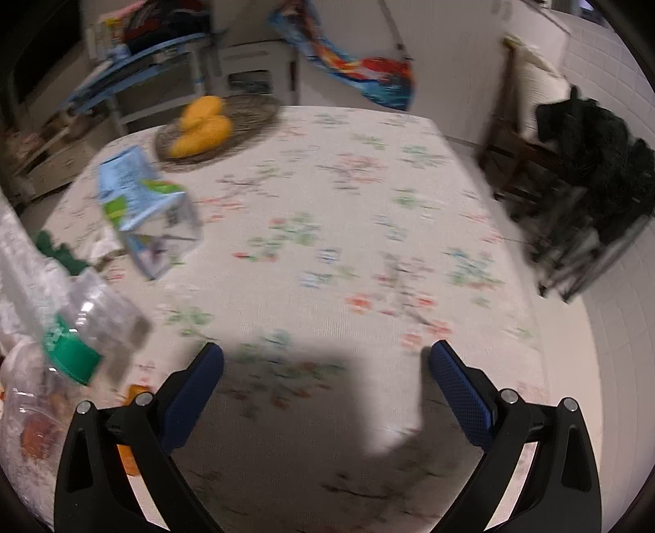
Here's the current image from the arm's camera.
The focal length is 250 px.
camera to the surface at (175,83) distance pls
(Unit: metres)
0.819 metres
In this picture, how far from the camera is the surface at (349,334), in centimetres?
10.6 centimetres
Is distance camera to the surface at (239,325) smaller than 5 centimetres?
No
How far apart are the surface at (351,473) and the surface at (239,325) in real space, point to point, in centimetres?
8.0 centimetres
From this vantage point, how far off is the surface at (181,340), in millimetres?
102 millimetres
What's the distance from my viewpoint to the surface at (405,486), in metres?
0.069 metres
